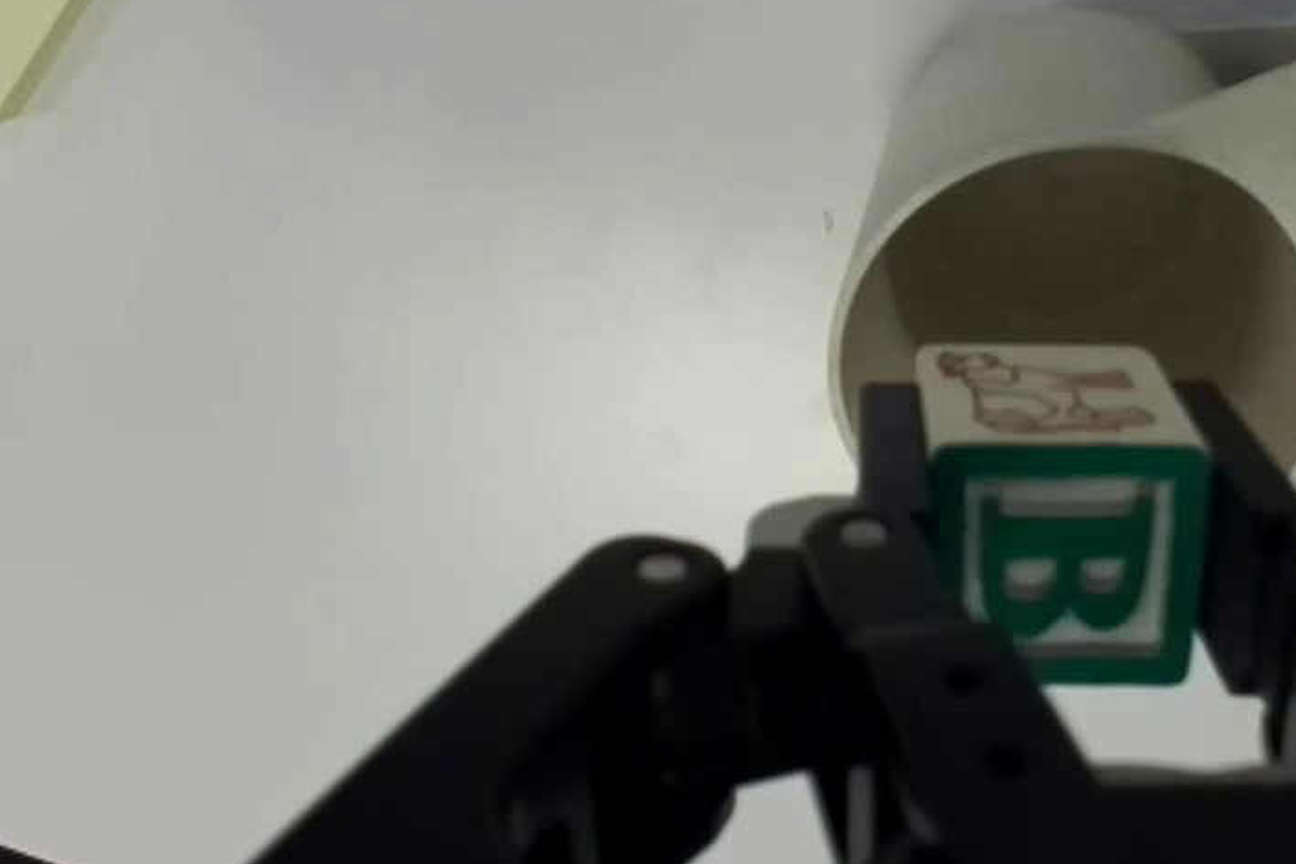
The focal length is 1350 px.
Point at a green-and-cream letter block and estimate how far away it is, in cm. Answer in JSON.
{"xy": [1074, 561], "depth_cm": 14.9}
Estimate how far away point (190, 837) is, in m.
0.427
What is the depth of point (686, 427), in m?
0.339
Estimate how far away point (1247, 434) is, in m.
0.150
